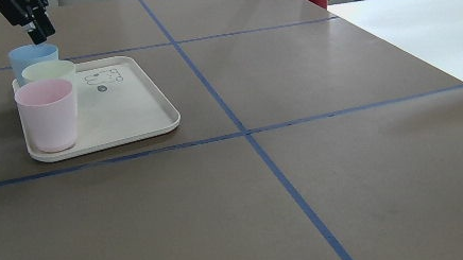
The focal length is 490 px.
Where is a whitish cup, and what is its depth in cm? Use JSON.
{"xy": [46, 101], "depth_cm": 69.1}
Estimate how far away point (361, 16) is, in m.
1.456
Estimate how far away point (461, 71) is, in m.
1.100
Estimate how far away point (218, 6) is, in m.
1.254
